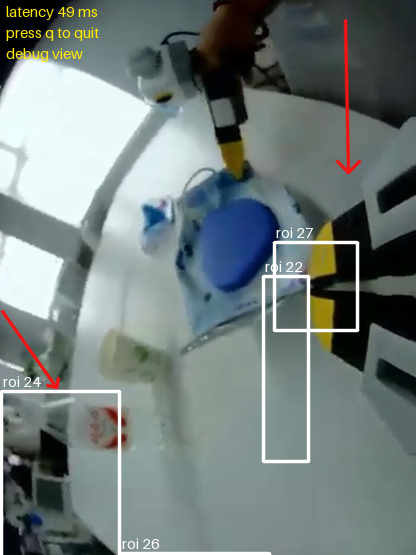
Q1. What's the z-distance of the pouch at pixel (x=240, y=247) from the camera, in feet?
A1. I'd estimate 0.5 feet.

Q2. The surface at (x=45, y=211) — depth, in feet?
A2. Approximately 7.7 feet.

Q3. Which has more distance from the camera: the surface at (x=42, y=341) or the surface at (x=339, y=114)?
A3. I'd go with the surface at (x=42, y=341).

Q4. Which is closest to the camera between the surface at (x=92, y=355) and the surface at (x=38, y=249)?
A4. The closer one is the surface at (x=92, y=355).

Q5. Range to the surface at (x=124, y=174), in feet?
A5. 7.6 feet, roughly.

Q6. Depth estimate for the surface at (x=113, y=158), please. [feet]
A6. That's 7.1 feet.

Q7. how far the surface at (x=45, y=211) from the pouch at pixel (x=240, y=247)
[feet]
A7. About 10.2 feet.

